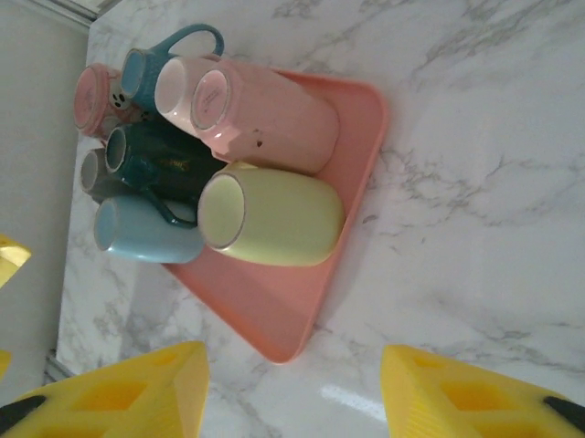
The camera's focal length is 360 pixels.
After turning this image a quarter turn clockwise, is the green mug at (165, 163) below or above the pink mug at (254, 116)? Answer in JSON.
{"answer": "above"}

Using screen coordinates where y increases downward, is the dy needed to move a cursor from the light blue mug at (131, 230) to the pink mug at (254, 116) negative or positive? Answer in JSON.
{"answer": "negative"}

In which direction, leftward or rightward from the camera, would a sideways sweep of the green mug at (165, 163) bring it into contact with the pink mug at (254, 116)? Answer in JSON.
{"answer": "rightward"}

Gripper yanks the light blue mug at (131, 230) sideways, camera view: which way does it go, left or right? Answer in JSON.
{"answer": "right"}

